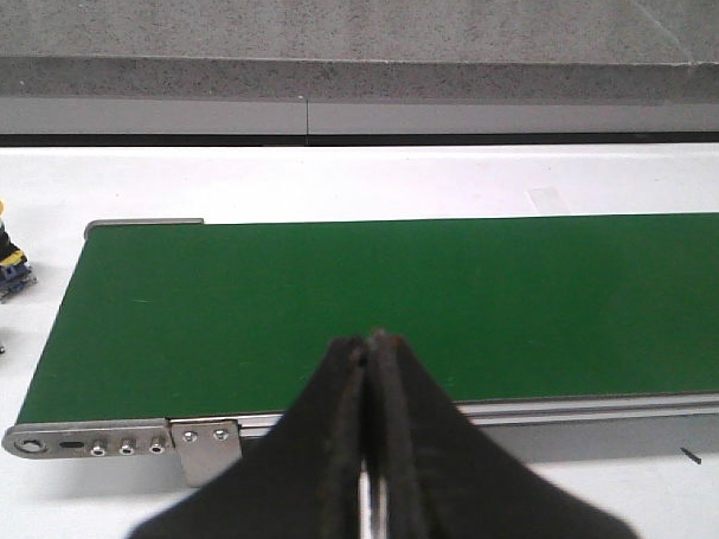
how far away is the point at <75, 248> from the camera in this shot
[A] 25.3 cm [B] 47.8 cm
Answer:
B
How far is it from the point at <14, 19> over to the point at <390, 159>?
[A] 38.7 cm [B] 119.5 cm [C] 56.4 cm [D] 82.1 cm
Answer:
A
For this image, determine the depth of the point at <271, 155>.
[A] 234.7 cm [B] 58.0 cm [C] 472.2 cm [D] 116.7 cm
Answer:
B
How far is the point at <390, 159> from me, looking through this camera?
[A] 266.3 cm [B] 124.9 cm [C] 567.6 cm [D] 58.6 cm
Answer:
D
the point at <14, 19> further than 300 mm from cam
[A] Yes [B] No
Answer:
A
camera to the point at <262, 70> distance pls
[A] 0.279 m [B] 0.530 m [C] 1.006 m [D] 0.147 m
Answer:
B
